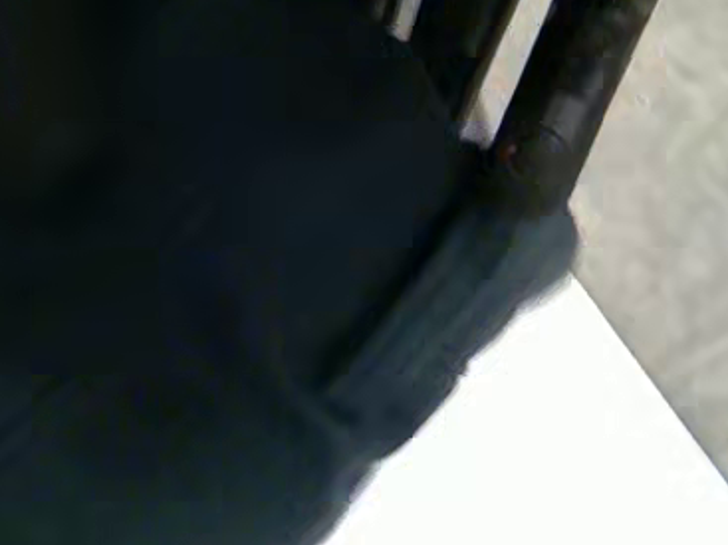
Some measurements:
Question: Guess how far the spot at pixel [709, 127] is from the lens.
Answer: approx. 527 millimetres

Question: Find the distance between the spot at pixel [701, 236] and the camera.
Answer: approx. 524 millimetres

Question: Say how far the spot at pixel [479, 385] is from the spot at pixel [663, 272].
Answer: approx. 266 millimetres

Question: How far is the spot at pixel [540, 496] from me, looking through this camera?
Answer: approx. 298 millimetres

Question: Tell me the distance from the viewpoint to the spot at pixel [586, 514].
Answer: approx. 317 millimetres

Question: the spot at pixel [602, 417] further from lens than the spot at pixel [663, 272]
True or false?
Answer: false

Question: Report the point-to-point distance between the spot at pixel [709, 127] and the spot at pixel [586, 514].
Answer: approx. 314 millimetres

